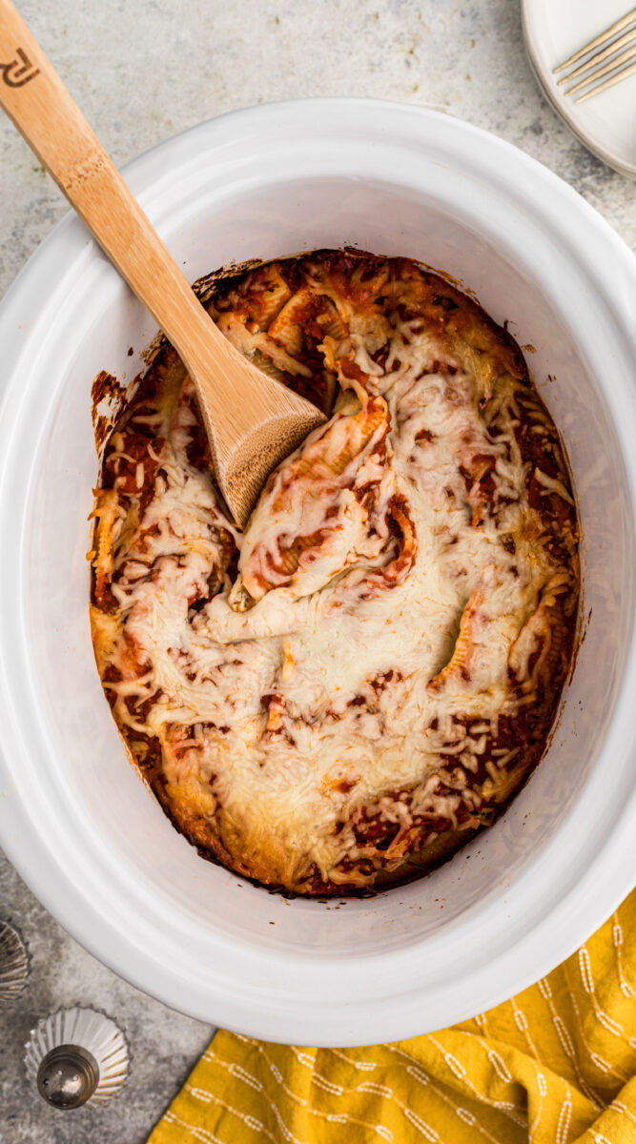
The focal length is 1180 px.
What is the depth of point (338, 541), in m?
0.45
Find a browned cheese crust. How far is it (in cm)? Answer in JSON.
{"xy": [342, 580], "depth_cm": 47.2}
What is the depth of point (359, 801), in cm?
47.8
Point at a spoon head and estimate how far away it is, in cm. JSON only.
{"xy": [263, 456], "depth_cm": 47.2}
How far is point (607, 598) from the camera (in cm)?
45.3
